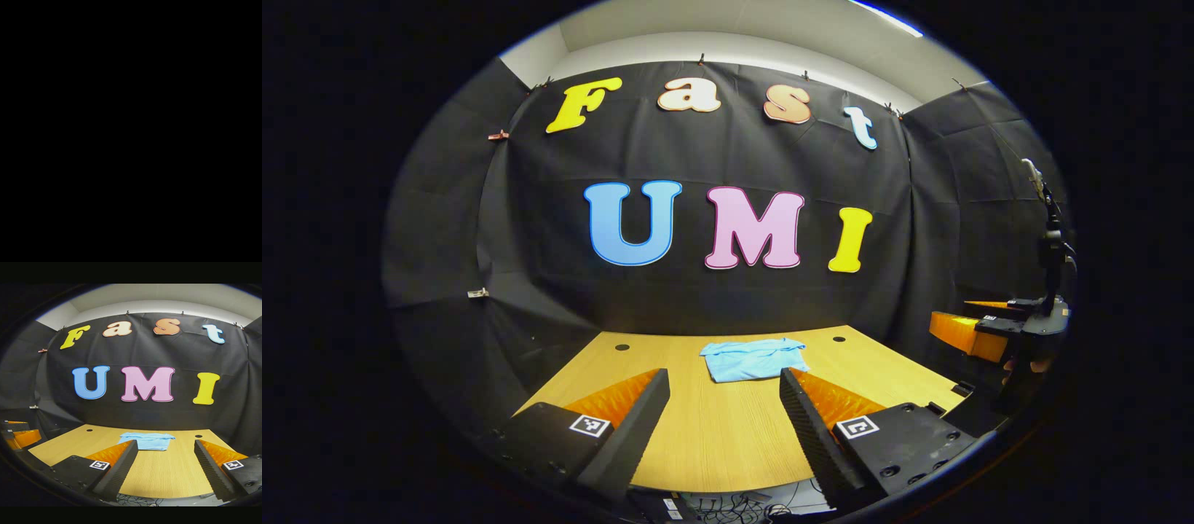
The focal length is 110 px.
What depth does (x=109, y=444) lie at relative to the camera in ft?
2.031

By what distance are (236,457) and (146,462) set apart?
0.486 meters

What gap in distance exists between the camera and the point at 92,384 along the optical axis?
82.4 cm

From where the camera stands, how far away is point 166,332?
0.676 m

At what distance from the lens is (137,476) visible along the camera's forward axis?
0.320 metres

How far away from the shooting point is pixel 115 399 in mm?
841

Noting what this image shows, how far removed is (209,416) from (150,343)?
794 millimetres

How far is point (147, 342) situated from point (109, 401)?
57.3 cm

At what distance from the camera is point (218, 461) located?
5.6 centimetres

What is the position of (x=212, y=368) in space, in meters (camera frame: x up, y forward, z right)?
(0.232, 0.630, 0.585)

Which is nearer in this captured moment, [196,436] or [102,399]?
[196,436]

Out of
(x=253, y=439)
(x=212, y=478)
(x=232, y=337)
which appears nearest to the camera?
(x=212, y=478)

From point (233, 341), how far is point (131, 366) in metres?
0.929

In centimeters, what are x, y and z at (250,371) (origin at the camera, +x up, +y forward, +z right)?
(26.0, 47.5, 97.5)

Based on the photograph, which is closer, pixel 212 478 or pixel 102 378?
pixel 212 478

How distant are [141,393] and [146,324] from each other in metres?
0.616

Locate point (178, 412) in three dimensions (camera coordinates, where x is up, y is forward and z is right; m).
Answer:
(-0.168, 0.759, 0.348)

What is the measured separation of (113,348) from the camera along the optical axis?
0.758 m

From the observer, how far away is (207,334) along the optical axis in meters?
0.589

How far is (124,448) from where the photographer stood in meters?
0.118

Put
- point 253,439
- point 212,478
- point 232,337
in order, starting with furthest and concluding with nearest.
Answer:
point 232,337, point 253,439, point 212,478

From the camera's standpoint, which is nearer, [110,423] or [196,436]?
[196,436]

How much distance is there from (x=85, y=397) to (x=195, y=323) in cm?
112.6
